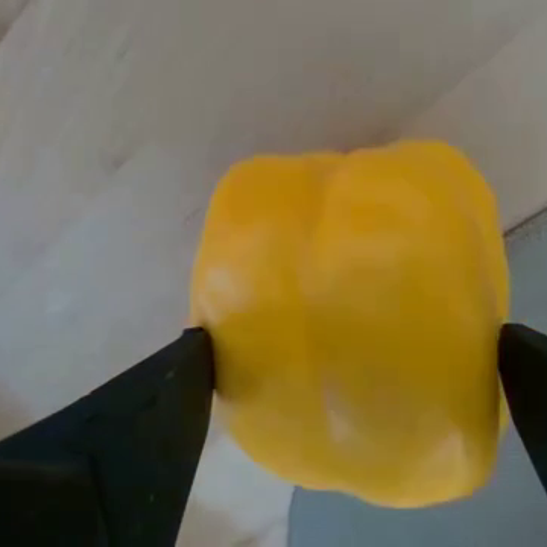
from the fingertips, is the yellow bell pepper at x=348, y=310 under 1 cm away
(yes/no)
no

